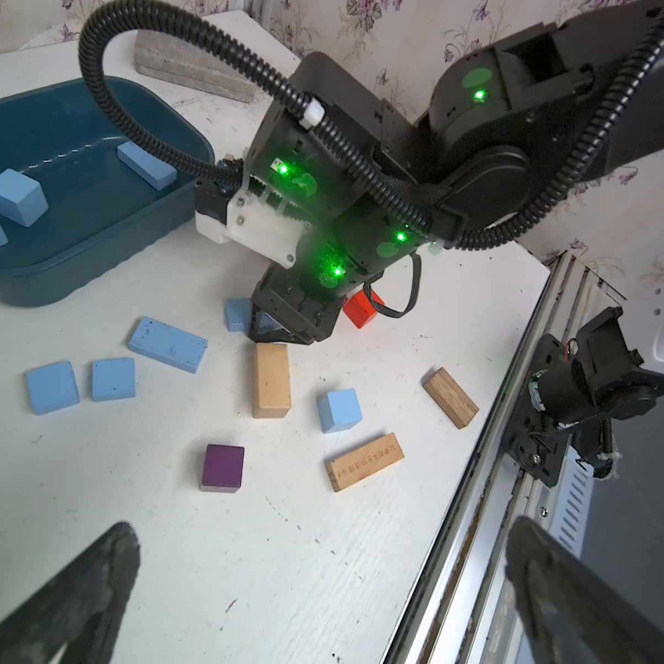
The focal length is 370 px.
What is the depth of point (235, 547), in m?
0.29
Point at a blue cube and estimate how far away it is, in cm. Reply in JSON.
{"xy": [16, 192], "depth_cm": 33.3}
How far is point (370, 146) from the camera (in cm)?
18.3
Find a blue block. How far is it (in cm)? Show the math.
Pixel: (167, 344)
Opposite edges: (135, 332), (202, 357)
Size in the image = √((202 - 135)² + (357 - 332)²) = 72 px
Actual size ≈ 6.1 cm
Distance from the camera = focal length × actual size / size in the image = 370 × 6.1 / 72 = 31.3 cm
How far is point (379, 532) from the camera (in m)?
0.33
